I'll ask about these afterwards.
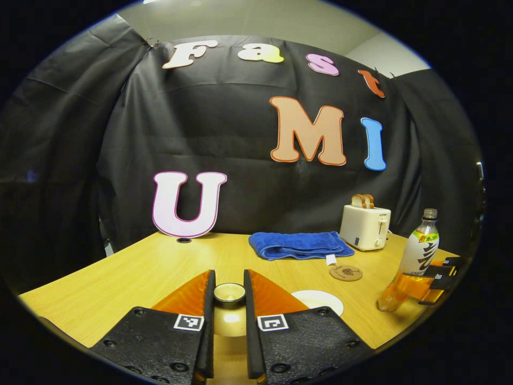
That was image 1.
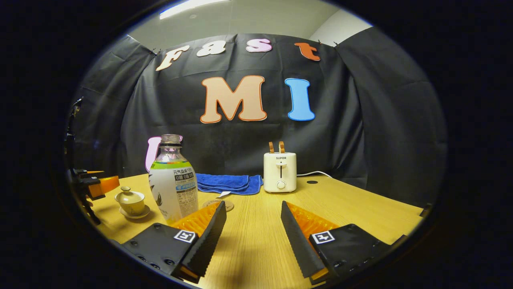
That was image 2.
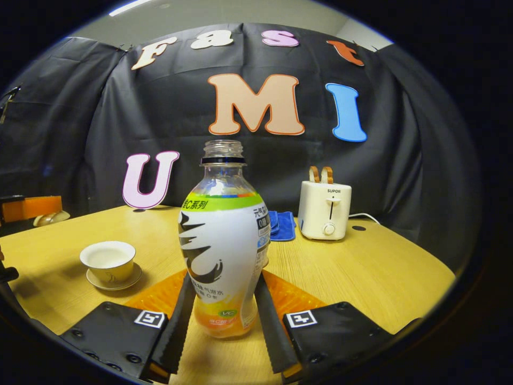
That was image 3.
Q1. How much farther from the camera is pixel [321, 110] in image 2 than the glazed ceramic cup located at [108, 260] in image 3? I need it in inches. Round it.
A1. 23in

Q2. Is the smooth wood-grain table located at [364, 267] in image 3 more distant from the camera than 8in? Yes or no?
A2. Yes

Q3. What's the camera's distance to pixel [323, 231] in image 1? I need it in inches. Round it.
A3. Approximately 28in

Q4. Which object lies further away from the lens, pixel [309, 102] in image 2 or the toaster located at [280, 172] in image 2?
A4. Pixel [309, 102] in image 2

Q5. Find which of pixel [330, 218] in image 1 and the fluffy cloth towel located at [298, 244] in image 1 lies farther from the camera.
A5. Pixel [330, 218] in image 1

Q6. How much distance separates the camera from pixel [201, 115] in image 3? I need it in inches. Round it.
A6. Approximately 24in

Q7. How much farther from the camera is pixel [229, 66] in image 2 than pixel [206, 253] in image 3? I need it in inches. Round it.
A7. 25in

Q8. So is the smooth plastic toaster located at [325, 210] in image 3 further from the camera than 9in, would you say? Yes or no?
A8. Yes

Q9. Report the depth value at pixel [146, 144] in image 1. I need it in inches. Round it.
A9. Approximately 24in

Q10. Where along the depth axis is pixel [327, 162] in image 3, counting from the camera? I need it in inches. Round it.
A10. Approximately 26in

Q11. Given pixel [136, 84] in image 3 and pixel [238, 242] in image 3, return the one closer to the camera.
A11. Pixel [238, 242] in image 3

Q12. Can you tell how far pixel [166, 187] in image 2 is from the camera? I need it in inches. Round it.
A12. Approximately 4in

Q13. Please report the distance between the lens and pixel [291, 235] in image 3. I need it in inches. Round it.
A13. Approximately 19in

